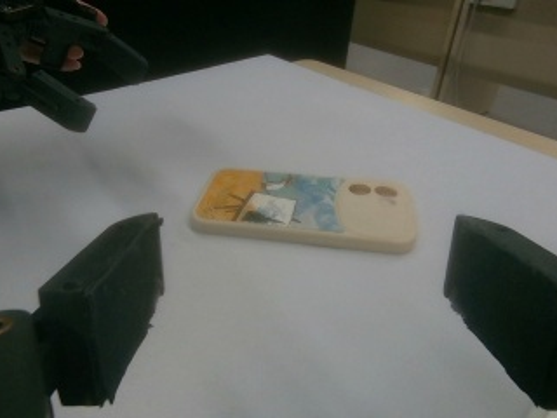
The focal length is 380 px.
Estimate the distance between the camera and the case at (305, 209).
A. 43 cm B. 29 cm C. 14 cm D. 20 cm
B
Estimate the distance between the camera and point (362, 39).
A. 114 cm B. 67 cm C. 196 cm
C
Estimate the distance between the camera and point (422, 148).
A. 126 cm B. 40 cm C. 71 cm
B
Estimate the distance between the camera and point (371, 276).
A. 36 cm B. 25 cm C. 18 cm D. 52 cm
B
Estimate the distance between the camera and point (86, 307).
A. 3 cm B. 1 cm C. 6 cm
C
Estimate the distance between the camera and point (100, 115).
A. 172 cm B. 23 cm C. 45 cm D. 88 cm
C
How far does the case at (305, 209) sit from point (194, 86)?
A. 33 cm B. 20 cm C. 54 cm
A
